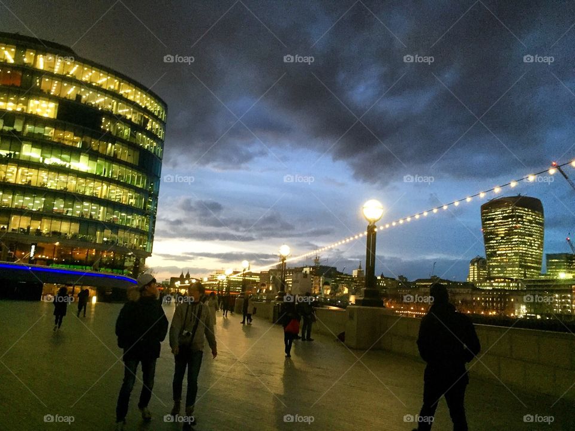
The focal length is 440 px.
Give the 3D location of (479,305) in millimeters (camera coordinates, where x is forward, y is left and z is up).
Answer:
(18614, -8088, -3781)

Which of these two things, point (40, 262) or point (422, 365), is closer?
point (422, 365)

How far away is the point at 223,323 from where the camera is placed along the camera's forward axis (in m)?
24.2

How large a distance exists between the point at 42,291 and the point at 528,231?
6236 centimetres

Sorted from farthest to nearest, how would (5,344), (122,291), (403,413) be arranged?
(122,291), (5,344), (403,413)

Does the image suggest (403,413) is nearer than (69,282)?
Yes

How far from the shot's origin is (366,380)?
28.6 feet

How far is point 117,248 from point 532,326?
59.4 meters

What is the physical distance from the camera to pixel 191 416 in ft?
17.0

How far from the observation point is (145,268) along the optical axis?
7273cm

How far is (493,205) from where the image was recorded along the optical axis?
38.3 metres

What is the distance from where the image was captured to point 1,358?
8.58 metres

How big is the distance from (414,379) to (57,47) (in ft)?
241

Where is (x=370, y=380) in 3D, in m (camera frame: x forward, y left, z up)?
(8.82, -1.65, -3.28)

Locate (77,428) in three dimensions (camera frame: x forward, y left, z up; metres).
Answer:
(4.78, 2.27, -2.30)

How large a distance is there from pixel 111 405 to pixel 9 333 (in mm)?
8946

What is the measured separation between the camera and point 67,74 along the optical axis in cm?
6070

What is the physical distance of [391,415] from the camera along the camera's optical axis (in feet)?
20.3

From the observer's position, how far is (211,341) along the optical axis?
585 cm

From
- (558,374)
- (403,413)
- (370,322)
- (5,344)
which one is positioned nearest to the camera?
(403,413)

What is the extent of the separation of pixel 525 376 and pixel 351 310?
6.40 metres

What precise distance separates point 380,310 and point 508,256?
204 ft

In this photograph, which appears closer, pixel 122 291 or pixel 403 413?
pixel 403 413
